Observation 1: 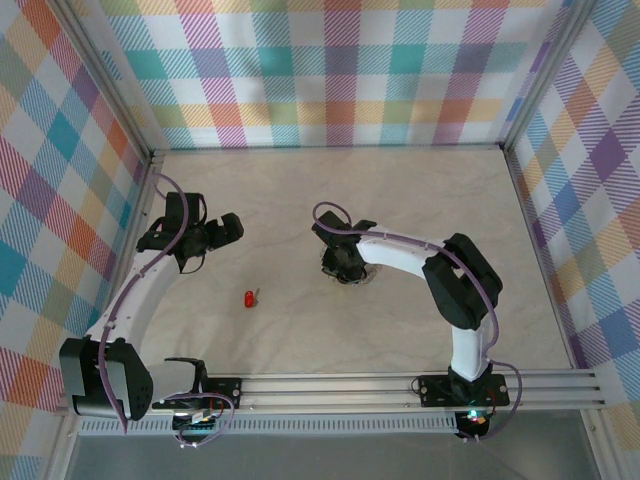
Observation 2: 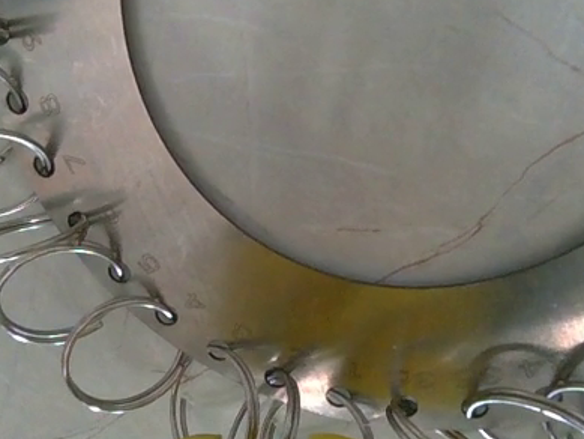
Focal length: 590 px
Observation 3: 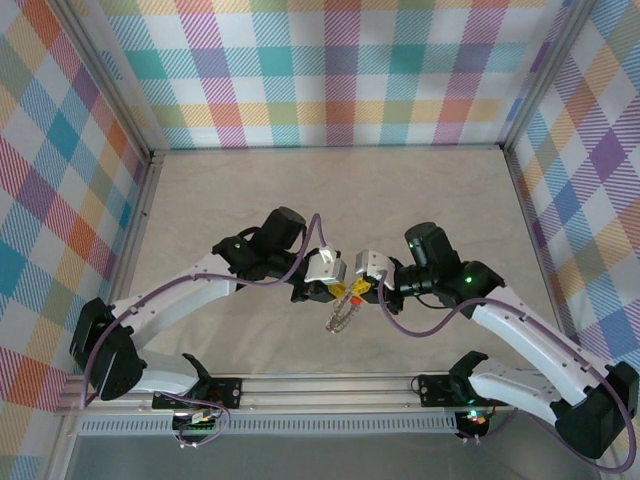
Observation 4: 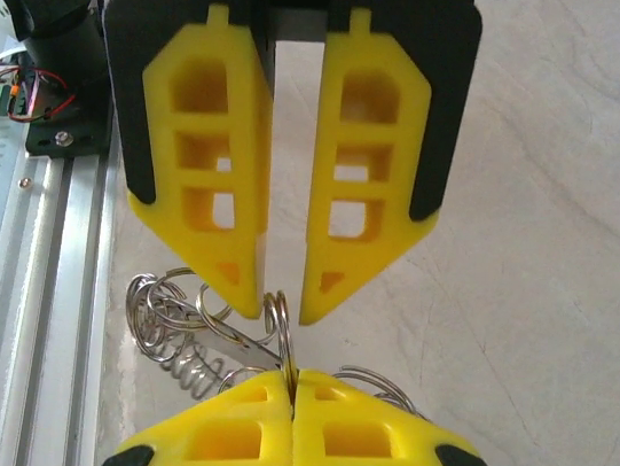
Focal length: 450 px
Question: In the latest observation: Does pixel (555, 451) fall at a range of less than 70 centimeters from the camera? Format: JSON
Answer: {"result": true}

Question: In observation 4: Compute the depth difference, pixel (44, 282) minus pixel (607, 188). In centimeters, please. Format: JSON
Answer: {"result_cm": -6.4}

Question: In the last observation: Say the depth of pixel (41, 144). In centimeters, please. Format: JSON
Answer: {"result_cm": 37.4}

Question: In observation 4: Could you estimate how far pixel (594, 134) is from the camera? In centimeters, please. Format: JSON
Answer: {"result_cm": 41.1}

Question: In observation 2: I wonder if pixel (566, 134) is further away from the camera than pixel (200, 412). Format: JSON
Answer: {"result": false}

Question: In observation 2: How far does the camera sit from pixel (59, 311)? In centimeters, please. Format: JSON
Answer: {"result_cm": 11.3}

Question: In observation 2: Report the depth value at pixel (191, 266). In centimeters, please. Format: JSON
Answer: {"result_cm": 10.5}

